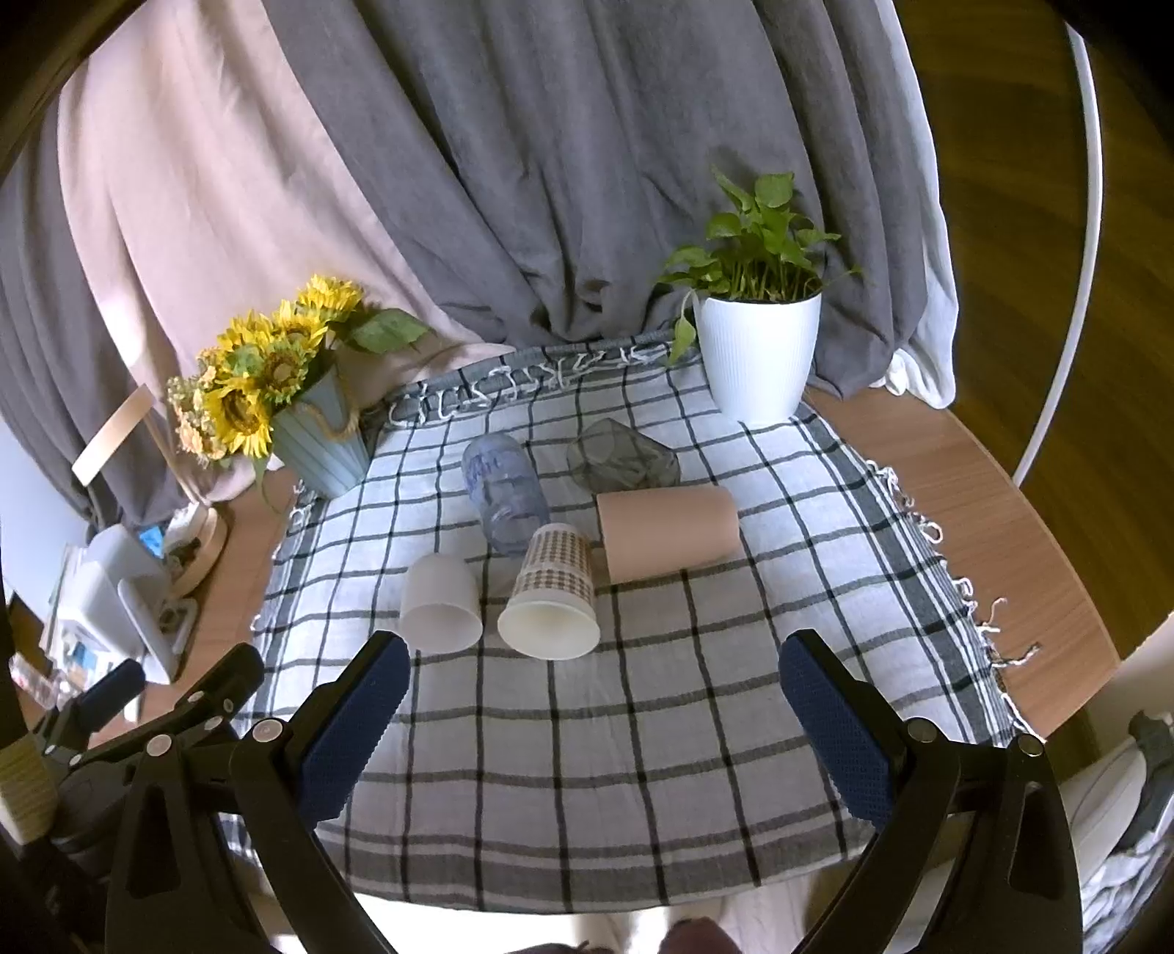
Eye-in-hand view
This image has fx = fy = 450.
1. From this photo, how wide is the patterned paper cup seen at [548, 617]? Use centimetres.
6.1 centimetres
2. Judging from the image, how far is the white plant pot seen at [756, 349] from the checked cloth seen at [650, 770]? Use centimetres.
Roughly 38.4 centimetres in a straight line.
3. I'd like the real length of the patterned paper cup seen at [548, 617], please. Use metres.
0.103 metres end to end.
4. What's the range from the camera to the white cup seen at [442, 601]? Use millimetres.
Roughly 321 millimetres from the viewpoint.
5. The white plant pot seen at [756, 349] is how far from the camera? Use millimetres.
411 millimetres from the camera.
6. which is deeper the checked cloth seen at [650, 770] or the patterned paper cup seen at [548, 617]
The patterned paper cup lies farther out.
